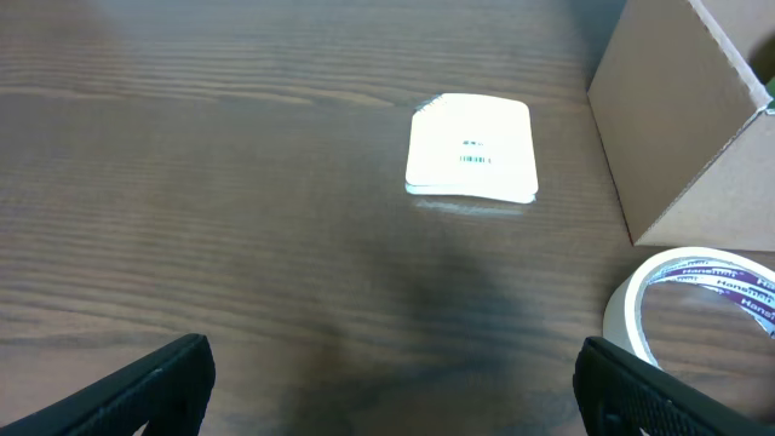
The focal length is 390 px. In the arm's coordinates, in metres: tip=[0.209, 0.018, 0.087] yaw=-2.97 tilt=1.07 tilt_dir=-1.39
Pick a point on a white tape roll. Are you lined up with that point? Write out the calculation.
White tape roll: pixel (711, 268)
Where the gripper would land if lowered vertically: (393, 420)
Error right in the image ≈ 0.157 m
Error up in the image ≈ 0.064 m
Image right, in the arm's axes = (cos(yaw), sin(yaw)) = (cos(-2.97), sin(-2.97)) = (-0.985, -0.171)
Image up, in the arm's axes = (-sin(yaw), cos(yaw)) = (0.171, -0.985)
Move = error right × image right + error up × image up = 0.157 × (-0.985, -0.171) + 0.064 × (0.171, -0.985) = (-0.144, -0.090) m
New position = tip + move = (0.209, 0.018) + (-0.144, -0.090) = (0.065, -0.072) m
Length of the move = √((-0.144)² + (-0.090)²) = 0.170 m
Lined up (within 0.02 m)? 0.170 ≥ 0.02, so no
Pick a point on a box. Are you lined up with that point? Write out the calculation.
Box: pixel (679, 96)
Where the gripper would land if lowered vertically: (393, 420)
Error right in the image ≈ 0.134 m
Error up in the image ≈ 0.123 m
Image right, in the arm's axes = (cos(yaw), sin(yaw)) = (cos(-2.97), sin(-2.97)) = (-0.985, -0.171)
Image up, in the arm's axes = (-sin(yaw), cos(yaw)) = (0.171, -0.985)
Move = error right × image right + error up × image up = 0.134 × (-0.985, -0.171) + 0.123 × (0.171, -0.985) = (-0.111, -0.144) m
New position = tip + move = (0.209, 0.018) + (-0.111, -0.144) = (0.098, -0.126) m
Length of the move = √((-0.111)² + (-0.144)²) = 0.182 m
Lined up (within 0.02 m)? 0.182 ≥ 0.02, so no
